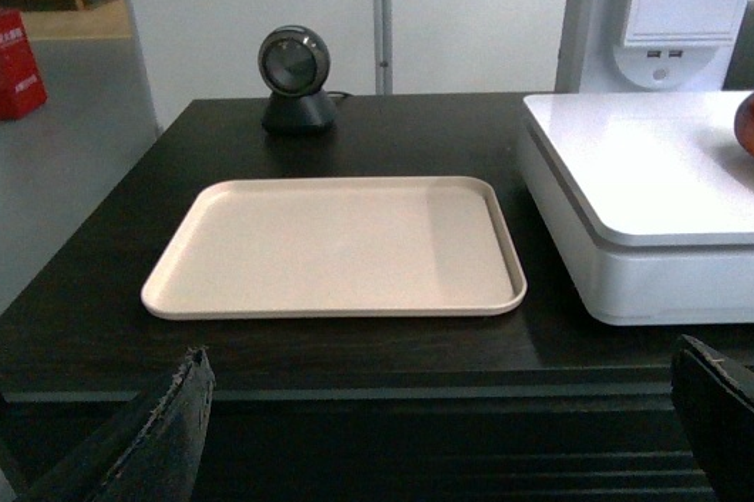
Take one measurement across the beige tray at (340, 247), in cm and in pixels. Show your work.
Actual size ≈ 30.1 cm
Endpoints: (165, 250), (512, 245)
Apparent size = √((512 - 165)² + (250 - 245)²) = 347 px
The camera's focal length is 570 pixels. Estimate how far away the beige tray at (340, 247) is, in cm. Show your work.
Distance = focal length · actual size / apparent size = 570 · 30.1 / 347 = 49.4 cm
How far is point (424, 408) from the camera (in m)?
0.389
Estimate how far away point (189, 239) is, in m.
0.525
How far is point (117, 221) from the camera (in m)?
0.570
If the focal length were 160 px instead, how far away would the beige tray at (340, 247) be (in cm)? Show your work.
Distance = focal length · actual size / apparent size = 160 · 30.1 / 347 = 13.9 cm
